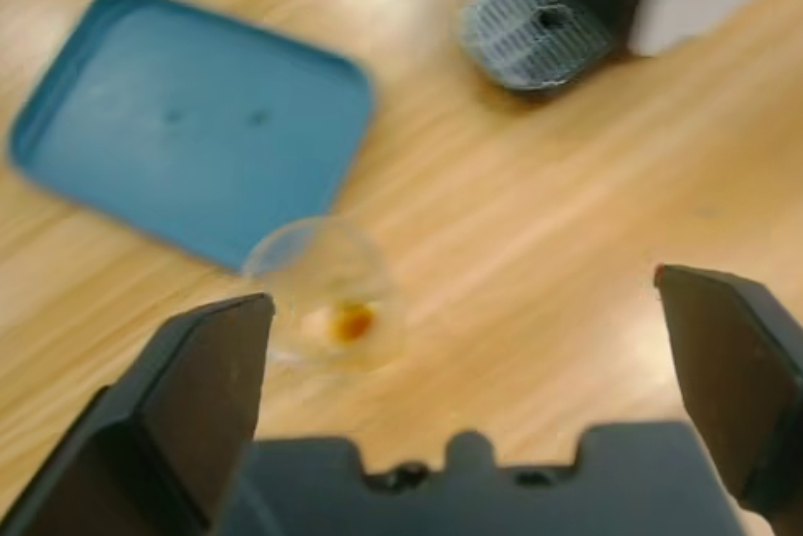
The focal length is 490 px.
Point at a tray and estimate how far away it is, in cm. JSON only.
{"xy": [191, 122], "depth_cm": 34.8}
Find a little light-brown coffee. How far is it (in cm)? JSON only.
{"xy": [351, 321], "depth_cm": 31.6}
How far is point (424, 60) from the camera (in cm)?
35.0
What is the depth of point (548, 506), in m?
0.050
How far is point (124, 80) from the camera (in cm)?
35.7
